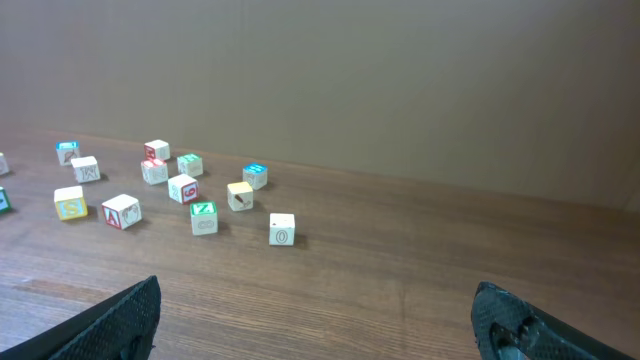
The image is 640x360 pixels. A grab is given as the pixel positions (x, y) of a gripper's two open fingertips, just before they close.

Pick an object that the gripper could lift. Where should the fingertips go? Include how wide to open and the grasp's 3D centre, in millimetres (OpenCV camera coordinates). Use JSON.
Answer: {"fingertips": [[221, 204], [257, 199]], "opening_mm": 52, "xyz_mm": [-113, 34, 476]}

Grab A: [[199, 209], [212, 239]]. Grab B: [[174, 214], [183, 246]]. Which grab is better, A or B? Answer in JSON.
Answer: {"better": "A", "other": "misses"}

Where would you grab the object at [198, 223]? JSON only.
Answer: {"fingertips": [[183, 226], [225, 221]]}

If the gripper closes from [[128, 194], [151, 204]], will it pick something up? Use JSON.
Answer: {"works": false, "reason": "misses"}

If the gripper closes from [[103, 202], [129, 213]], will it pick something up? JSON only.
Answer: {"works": false, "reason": "finger_hits_object"}

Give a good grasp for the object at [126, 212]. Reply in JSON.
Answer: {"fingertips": [[97, 227], [150, 212]]}

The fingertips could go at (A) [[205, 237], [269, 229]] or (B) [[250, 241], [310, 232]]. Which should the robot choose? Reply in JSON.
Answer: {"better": "B", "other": "finger_hits_object"}

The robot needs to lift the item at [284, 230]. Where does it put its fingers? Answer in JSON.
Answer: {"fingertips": [[260, 235], [301, 235]]}

